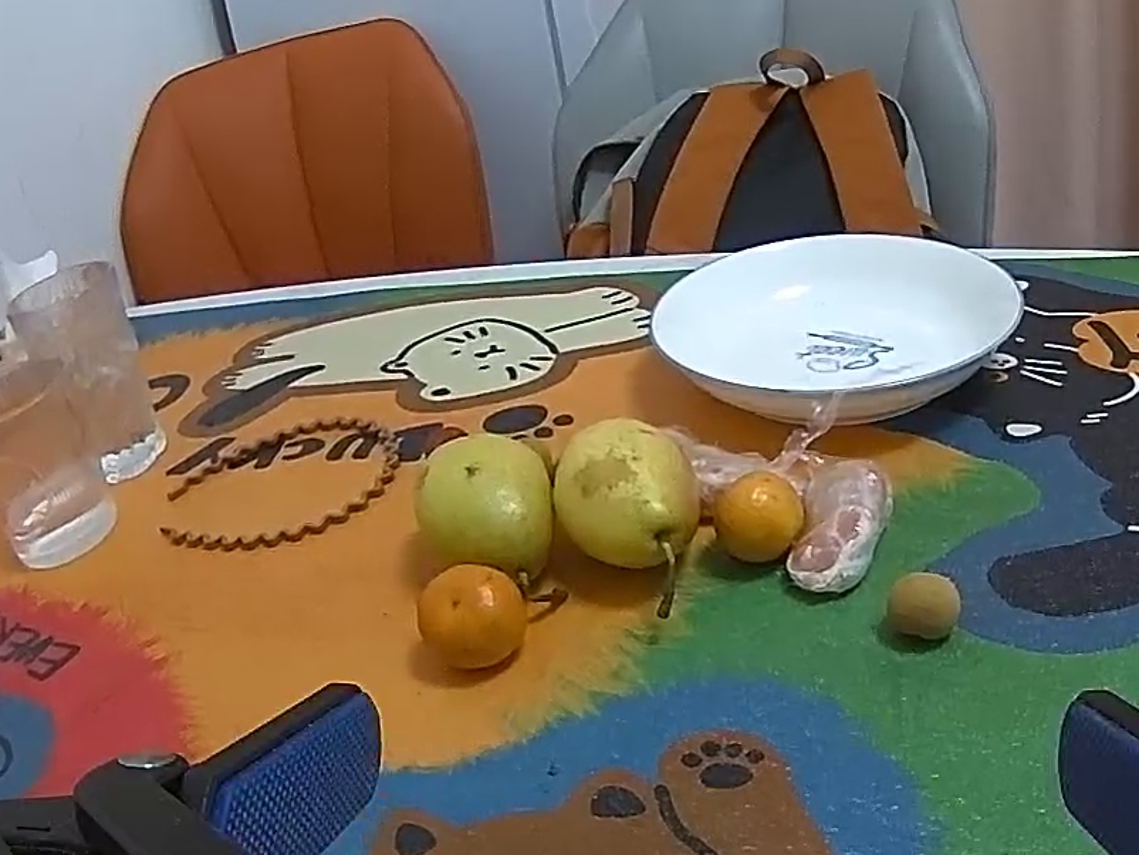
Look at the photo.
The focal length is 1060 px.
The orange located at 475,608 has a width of 1.7 inches.
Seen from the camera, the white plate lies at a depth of 24.8 inches.
